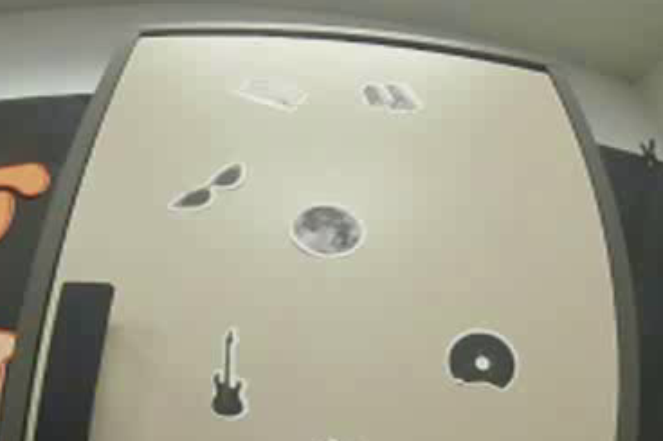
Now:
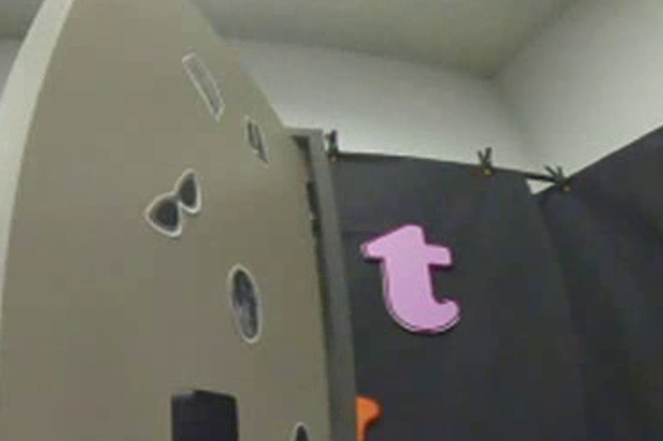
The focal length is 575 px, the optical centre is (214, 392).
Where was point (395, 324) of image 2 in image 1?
hidden
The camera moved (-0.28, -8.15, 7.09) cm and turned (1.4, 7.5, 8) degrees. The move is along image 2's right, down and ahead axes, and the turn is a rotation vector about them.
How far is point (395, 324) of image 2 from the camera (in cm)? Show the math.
Same point in image 1: hidden, so can't triangulate
Estimated depth ≈ 102.6 cm
